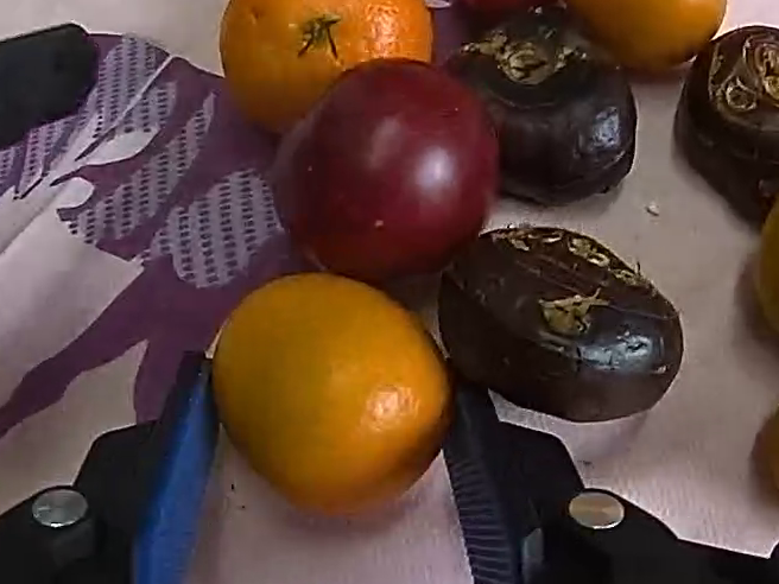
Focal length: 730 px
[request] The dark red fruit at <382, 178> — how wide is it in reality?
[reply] The dark red fruit at <382, 178>: about 3.7 centimetres.
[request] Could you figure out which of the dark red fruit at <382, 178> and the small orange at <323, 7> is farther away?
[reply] I think the small orange.
